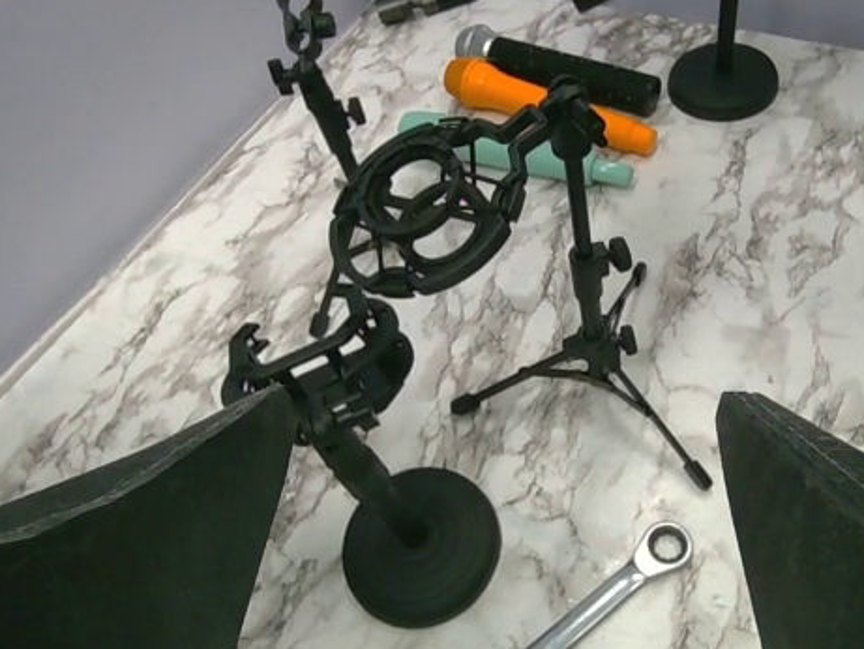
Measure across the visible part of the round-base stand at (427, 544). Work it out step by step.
True span ≈ 10.7 cm
Edge pixels: (360, 604), (482, 496)
Span in pixels = √((482 − 360)² + (604 − 496)²) = 163 px
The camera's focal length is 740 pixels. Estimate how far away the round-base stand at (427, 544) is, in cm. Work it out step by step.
Distance from the camera = focal length × true span / span in pixels = 740 × 10.7 / 163 = 48.6 cm
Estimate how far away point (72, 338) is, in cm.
66.8
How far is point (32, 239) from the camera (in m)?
0.646
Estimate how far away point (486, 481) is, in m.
0.535
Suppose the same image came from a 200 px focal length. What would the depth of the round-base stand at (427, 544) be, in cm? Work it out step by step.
Distance from the camera = focal length × true span / span in pixels = 200 × 10.7 / 163 = 13.1 cm
